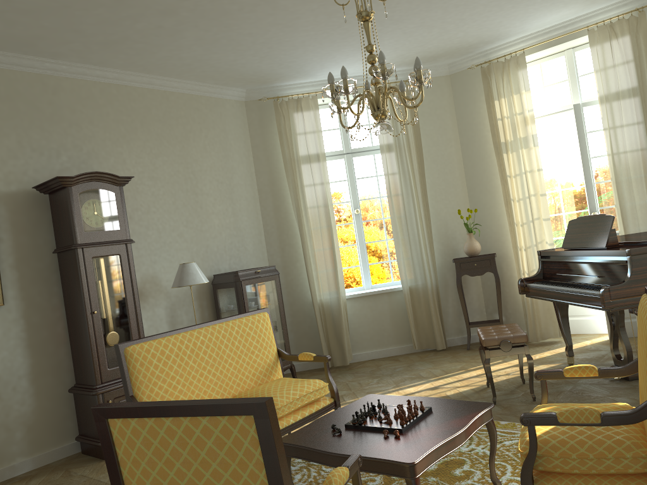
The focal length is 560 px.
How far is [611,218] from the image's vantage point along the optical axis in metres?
4.54

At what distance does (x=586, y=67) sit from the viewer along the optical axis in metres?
6.53

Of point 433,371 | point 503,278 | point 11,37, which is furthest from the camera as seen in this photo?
point 503,278

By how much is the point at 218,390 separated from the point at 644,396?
265 centimetres

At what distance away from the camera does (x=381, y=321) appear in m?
7.18

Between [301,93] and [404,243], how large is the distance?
89.7 inches

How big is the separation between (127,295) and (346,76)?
3.04 m

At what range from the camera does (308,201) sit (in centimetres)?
699

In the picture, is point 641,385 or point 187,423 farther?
point 641,385

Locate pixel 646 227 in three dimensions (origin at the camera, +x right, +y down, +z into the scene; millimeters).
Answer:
(3377, -155, 5866)

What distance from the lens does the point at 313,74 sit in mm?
6785

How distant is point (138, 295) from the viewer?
16.9 feet

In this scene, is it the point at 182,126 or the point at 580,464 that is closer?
the point at 580,464

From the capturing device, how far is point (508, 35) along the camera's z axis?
644 cm

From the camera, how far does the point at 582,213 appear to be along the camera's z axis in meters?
6.71

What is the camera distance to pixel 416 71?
3176 mm

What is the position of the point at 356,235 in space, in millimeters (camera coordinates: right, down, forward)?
(435, -97, 7483)

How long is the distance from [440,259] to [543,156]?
179 centimetres

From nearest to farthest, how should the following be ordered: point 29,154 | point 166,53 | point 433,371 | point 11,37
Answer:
point 11,37
point 29,154
point 166,53
point 433,371

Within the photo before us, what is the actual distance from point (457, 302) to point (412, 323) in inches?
26.7

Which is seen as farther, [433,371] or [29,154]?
[433,371]

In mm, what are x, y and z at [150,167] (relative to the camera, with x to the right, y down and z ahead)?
(-1843, -799, 5976)

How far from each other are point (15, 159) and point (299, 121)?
327 cm
